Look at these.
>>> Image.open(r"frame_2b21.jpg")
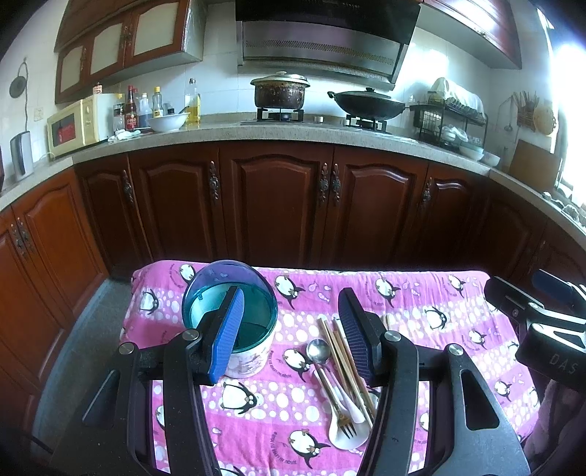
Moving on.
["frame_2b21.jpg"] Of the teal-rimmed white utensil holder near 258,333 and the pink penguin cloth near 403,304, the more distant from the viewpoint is the pink penguin cloth.
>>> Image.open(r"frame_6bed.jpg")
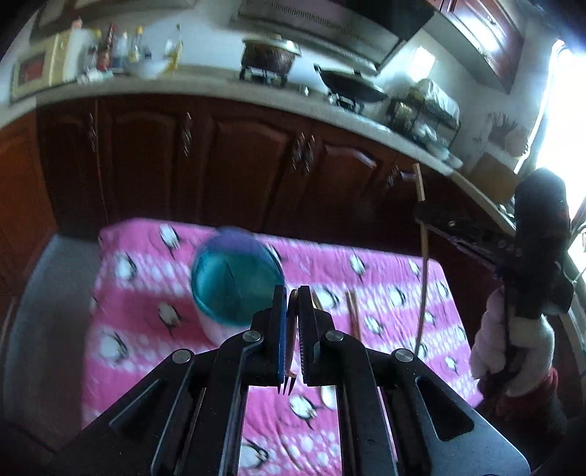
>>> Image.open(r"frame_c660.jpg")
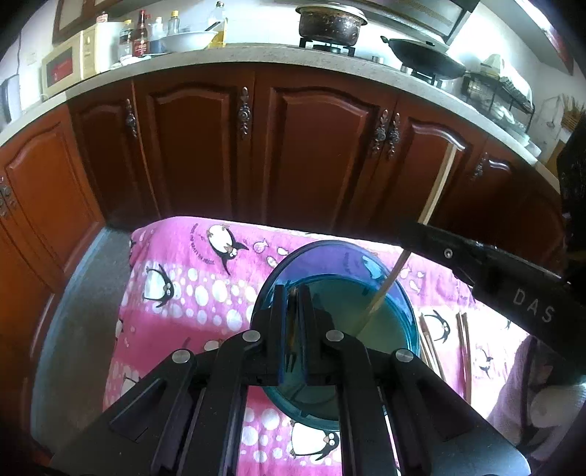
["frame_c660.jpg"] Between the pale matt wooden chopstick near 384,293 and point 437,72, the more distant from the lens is point 437,72.
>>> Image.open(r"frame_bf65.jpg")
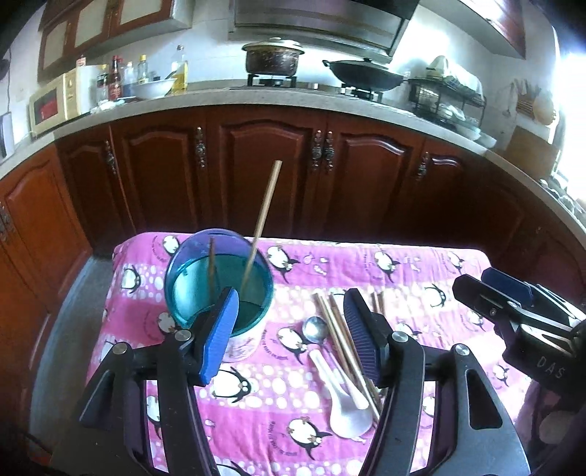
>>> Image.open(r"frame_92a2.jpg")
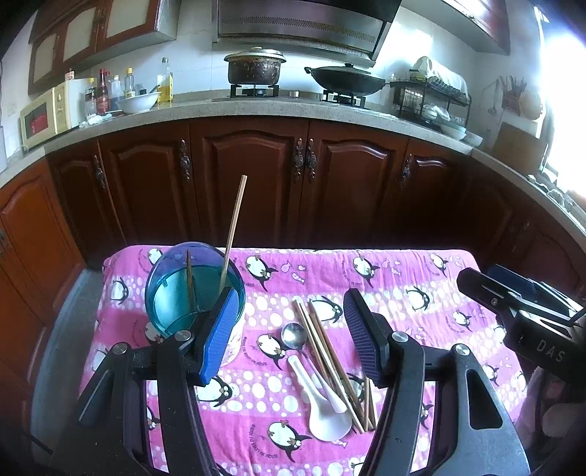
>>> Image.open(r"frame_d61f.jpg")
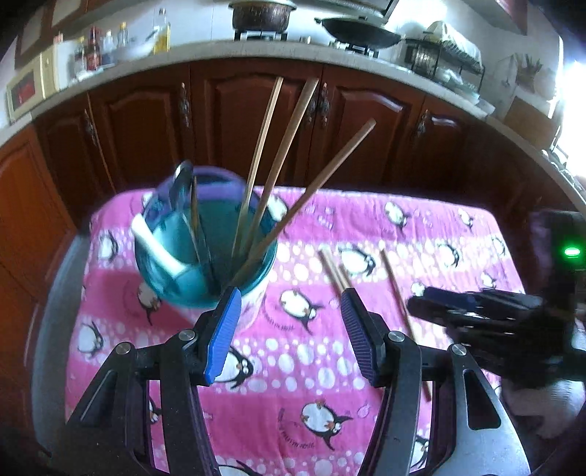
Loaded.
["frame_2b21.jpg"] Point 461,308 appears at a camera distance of 37 centimeters.
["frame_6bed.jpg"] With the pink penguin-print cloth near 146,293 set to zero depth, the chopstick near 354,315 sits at 11 centimeters.
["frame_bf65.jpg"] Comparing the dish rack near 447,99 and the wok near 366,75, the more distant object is the dish rack.
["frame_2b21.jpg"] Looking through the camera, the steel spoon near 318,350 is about 33 centimeters away.
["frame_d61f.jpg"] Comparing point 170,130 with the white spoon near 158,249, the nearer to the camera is the white spoon near 158,249.
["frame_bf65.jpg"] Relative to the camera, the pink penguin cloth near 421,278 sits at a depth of 38 centimeters.
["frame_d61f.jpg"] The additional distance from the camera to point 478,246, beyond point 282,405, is 16 centimeters.
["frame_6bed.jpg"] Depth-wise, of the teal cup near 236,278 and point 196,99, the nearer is the teal cup near 236,278.
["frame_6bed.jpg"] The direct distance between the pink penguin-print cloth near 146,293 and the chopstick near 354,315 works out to 38 centimeters.
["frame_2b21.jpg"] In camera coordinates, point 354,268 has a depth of 100 centimeters.
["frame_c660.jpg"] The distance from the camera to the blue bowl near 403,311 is 15 centimeters.
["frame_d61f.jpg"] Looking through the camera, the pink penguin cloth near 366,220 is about 33 centimeters away.
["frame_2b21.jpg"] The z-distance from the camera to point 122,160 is 68 centimeters.
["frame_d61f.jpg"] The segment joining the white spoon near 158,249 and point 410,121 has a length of 88 centimeters.
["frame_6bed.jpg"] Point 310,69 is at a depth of 97 centimeters.
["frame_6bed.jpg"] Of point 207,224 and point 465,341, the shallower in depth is point 465,341.
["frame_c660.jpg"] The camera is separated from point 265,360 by 7 centimeters.
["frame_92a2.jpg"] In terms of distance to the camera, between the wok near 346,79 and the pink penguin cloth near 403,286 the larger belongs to the wok.
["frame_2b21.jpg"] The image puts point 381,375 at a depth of 7 centimeters.
